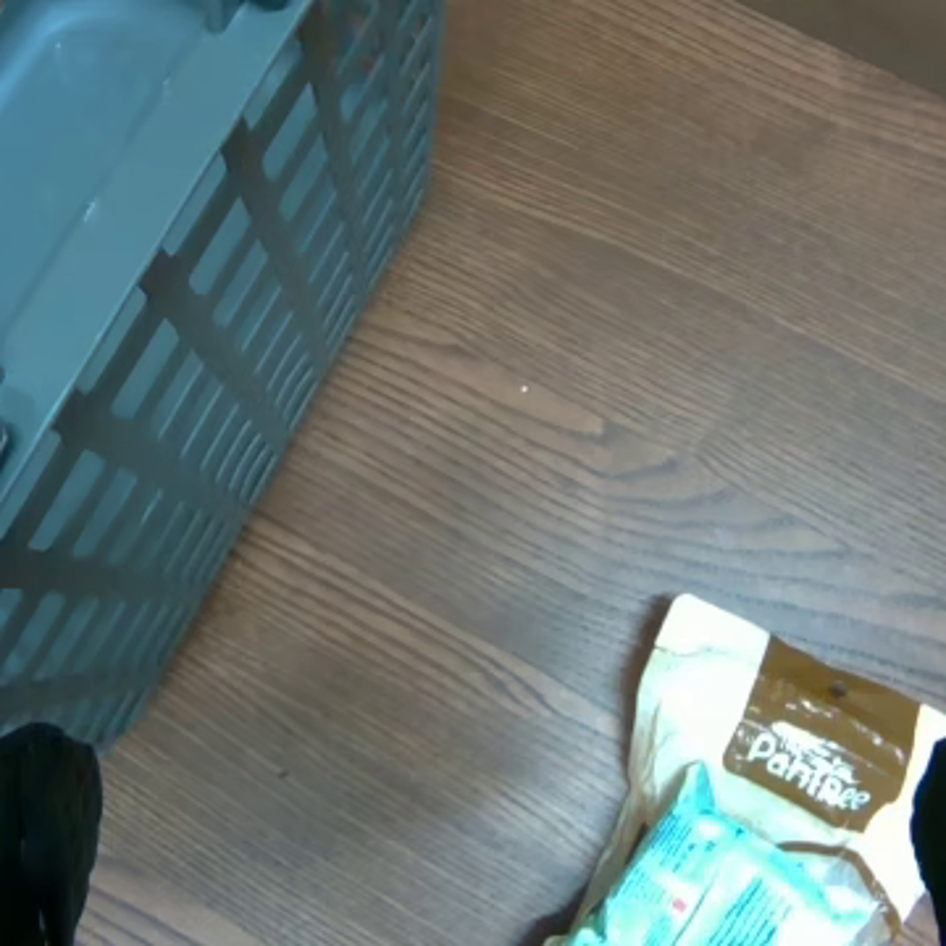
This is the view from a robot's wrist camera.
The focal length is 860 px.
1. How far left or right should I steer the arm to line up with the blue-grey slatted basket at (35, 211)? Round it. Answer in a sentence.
The lateral shift required before the jaws line up with the blue-grey slatted basket is 0.23 metres left.
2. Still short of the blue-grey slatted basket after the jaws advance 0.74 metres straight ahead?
no
